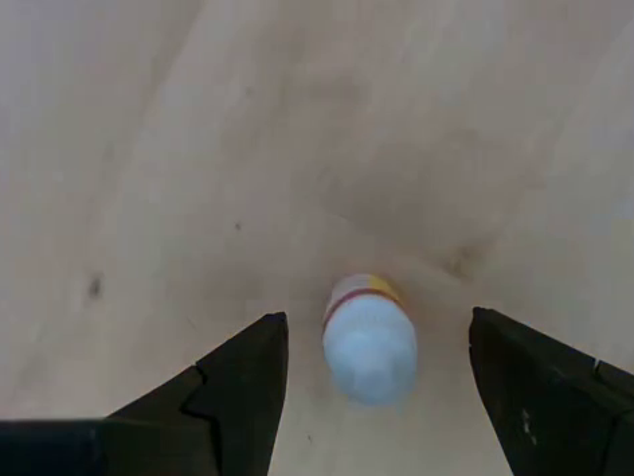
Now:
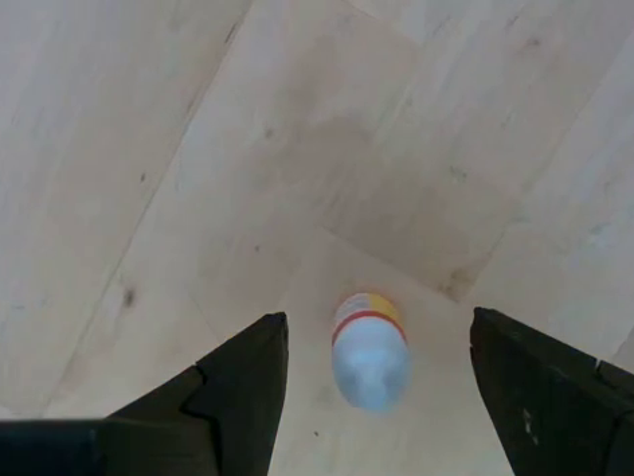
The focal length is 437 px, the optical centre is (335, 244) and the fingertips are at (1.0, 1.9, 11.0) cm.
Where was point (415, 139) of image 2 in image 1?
[412, 100]
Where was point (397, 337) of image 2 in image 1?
[401, 318]
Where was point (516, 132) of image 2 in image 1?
[523, 91]
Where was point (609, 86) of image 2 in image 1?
[625, 39]
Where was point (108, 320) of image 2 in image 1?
[70, 314]
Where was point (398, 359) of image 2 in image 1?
[402, 345]
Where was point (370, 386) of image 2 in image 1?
[370, 374]
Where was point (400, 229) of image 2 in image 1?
[399, 201]
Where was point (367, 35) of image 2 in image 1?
out of view
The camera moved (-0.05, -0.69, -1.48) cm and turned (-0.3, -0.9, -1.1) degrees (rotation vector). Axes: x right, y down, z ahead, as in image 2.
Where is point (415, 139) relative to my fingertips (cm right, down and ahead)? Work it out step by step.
Match in image 1: (412, 100)
Lens distortion: small
With the camera's turn undone = (412, 100) rotated by (0.3, 0.9, 1.1) degrees = (422, 99)
Disparity in y = 99 − 139 = -40 px
Pixels from centre = 99 − 244 = -145 px
Depth = (focal length × move down − pixels from centre × move ahead) / disparity = (437 × (-0.69) − (-145) × (-1.48)) / (-40) = (-301.53 − 214.6) / (-40) = -516.13 / (-40) = 12.9 cm
Right of the camera = (x − centre x) × depth / focal length = (415 − 335) × 12.9 / 437 = 2.4 cm
Down from the camera = (y − centre y) × depth / focal length = (139 − 244) × 12.9 / 437 = -3.1 cm
From the fingertips = (right, down, depth) − fingertips = (2.4, -3.1, 12.9) − (1.0, 1.9, 11.0) = (1.4, -5.0, 1.9) cm
Would the fingertips close on that exact spot? no
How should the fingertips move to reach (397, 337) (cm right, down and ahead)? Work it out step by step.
Match in image 1: (401, 318)
Lens distortion: small
With the camera's turn undone = (401, 318) rotated by (0.3, 0.9, 1.1) degrees = (407, 317)
Disparity in y = 317 − 337 = -20 px
Pixels from centre = 317 − 244 = 73 px
Depth = (focal length × move down − pixels from centre × move ahead) / disparity = (437 × (-0.69) − 73 × (-1.48)) / (-20) = (-301.53 − (-108.04)) / (-20) = -193.49 / (-20) = 9.7 cm
Right of the camera = (x − centre x) × depth / focal length = (397 − 335) × 9.7 / 437 = 1.4 cm
Down from the camera = (y − centre y) × depth / focal length = (337 − 244) × 9.7 / 437 = 2.1 cm
From the fingertips = (right, down, depth) − fingertips = (1.4, 2.1, 9.7) − (1.0, 1.9, 11.0) = (0.4, 0.2, -1.3) cm
Would the fingertips close on that exact spot? yes
